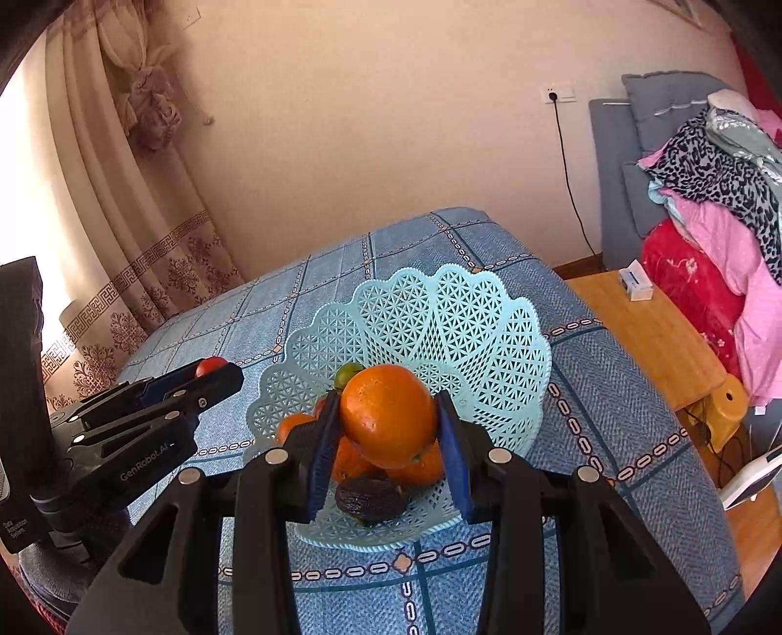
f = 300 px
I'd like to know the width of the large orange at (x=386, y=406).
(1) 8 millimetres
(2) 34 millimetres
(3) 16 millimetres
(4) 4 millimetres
(2)
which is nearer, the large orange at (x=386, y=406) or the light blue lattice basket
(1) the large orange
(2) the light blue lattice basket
(1)
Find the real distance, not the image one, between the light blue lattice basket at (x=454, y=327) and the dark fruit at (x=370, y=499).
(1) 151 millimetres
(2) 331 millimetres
(1)
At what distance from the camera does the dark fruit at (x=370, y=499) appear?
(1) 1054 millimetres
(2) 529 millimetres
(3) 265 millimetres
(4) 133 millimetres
(4)
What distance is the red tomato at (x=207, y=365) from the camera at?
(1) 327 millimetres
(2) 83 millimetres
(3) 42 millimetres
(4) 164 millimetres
(4)
